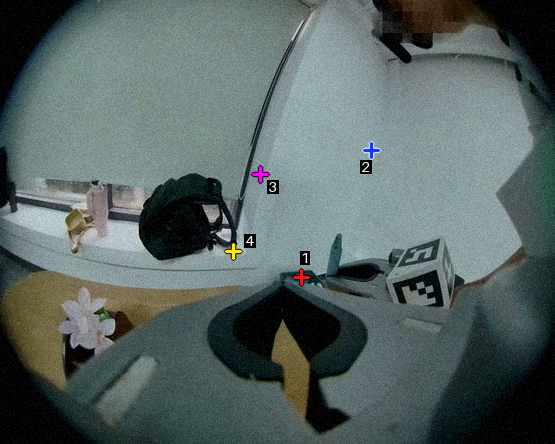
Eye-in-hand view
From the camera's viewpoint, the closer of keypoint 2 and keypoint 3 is keypoint 3.
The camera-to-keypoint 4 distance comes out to 665 mm.
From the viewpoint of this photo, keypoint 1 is 779 mm away.
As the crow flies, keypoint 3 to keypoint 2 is 989 mm.
